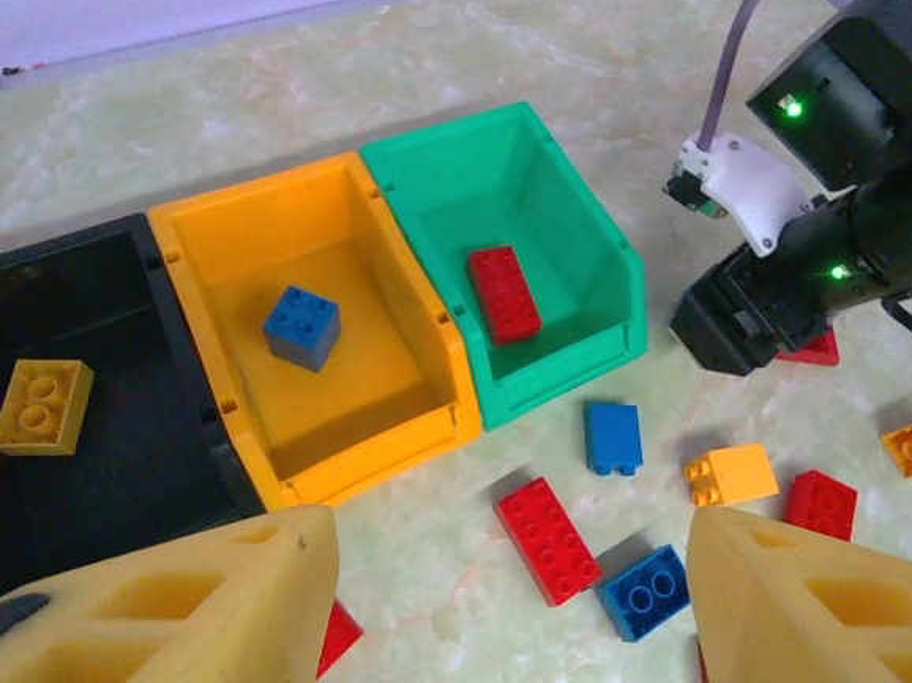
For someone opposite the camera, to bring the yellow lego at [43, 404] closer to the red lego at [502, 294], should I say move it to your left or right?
left
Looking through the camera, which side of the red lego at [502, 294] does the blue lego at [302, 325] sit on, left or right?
left
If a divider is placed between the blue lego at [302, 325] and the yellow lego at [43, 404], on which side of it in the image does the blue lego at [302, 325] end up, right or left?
right
